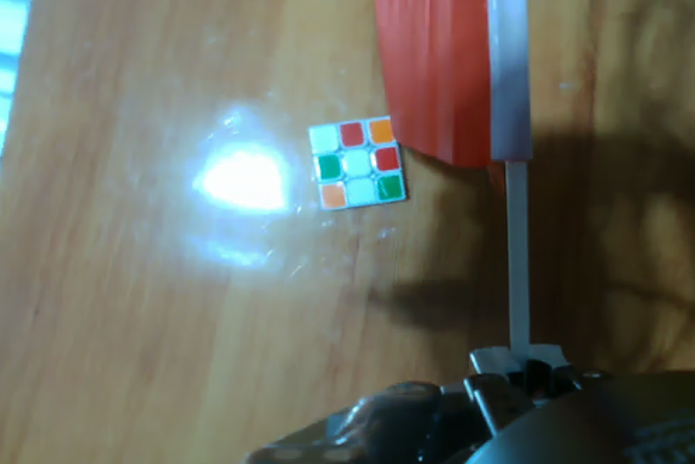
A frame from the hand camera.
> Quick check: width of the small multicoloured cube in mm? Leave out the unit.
54
